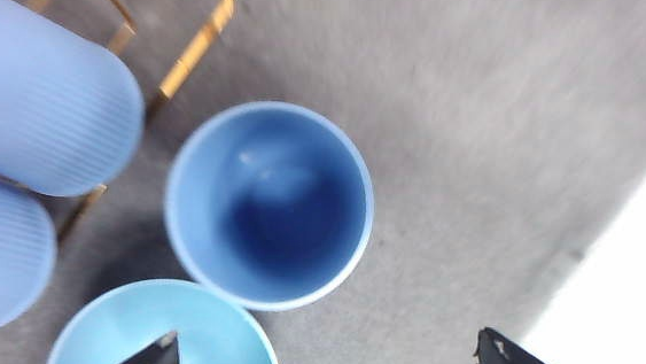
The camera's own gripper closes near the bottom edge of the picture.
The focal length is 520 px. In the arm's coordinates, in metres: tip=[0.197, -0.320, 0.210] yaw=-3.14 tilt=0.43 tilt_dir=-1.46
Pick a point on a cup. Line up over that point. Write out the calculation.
Cup: pixel (270, 204)
Going straight down, the gripper lands at: (348, 293)
Gap right in the picture ≈ -0.047 m
Gap up in the picture ≈ 0.054 m
Picture right, in the arm's axes = (cos(yaw), sin(yaw)) = (cos(-3.14), sin(-3.14)) = (-1.000, -0.002)
Picture up, in the arm's axes = (-sin(yaw), cos(yaw)) = (0.002, -1.000)
Move = gap right · picture right + gap up · picture up = -0.047 · (-1.000, -0.002) + 0.054 · (0.002, -1.000) = (0.047, -0.054) m
Target = tip + move = (0.197, -0.320) + (0.047, -0.054) = (0.244, -0.374) m
Length of the move = √(0.047² + (-0.054)²) = 0.072 m
Lined up already (within 0.02 m)? 0.072 ≥ 0.02, so no
